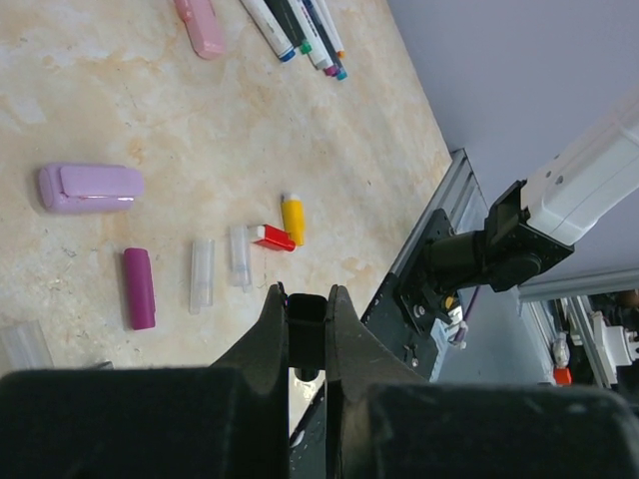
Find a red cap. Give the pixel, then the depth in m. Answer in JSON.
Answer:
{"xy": [274, 238], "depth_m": 0.305}

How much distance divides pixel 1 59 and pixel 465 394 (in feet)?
0.82

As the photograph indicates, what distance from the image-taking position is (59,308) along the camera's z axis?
0.20 metres

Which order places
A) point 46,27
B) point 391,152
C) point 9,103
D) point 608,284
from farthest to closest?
1. point 608,284
2. point 391,152
3. point 46,27
4. point 9,103

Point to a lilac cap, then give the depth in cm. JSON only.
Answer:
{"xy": [90, 188], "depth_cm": 20.2}

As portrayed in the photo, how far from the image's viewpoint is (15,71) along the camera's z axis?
0.20m

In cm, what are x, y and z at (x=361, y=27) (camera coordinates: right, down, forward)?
(5.2, -26.3, 53.2)

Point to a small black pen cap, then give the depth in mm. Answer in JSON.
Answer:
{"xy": [307, 329], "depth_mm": 121}

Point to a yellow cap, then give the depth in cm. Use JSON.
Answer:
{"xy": [293, 219], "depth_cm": 33.0}

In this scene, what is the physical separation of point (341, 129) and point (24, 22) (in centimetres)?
28.3

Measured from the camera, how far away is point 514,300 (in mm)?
776

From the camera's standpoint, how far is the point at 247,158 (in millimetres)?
317

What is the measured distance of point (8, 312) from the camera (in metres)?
0.18

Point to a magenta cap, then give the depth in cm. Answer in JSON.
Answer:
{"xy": [139, 287], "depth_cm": 21.8}

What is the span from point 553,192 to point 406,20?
1.432 feet

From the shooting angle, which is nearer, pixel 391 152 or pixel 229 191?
pixel 229 191

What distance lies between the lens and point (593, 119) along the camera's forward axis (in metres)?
0.65

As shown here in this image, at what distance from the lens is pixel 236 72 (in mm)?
328

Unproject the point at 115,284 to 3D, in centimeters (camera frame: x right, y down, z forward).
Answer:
(-10.5, 2.3, 21.8)

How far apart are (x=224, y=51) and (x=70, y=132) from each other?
13.3 cm

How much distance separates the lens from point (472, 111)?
2.334 feet

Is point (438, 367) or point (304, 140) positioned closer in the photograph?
point (304, 140)
